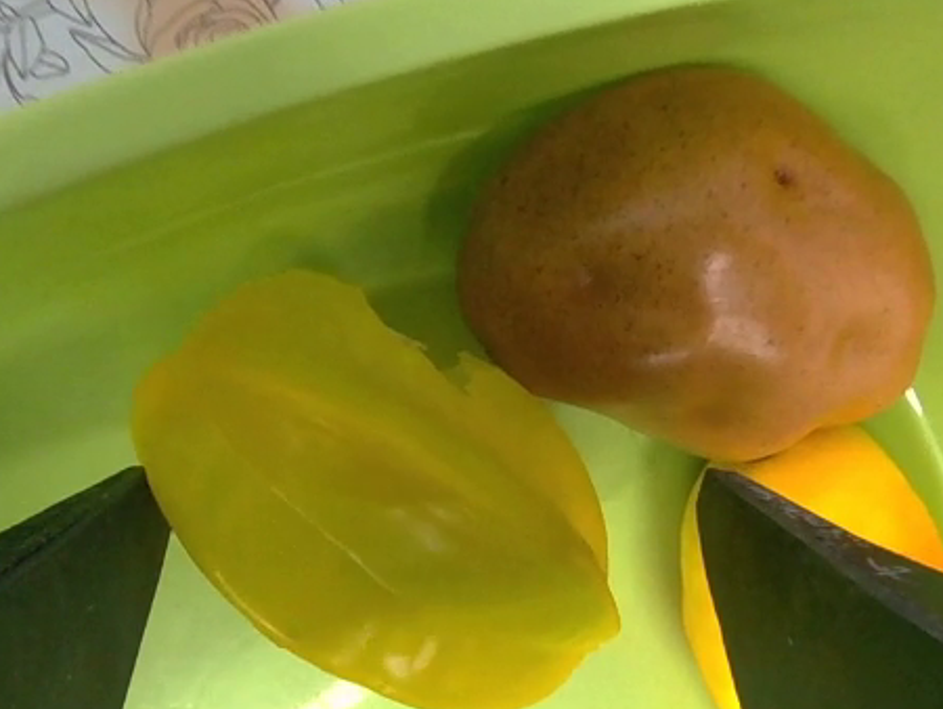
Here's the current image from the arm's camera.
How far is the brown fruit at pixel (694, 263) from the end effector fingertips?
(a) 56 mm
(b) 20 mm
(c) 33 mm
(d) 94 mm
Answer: a
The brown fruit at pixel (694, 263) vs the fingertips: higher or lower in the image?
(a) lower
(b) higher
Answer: b
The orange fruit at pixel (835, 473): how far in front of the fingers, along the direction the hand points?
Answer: 19 mm.
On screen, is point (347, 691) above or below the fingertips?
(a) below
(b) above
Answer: a
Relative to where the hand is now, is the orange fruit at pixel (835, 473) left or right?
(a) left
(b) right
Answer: b
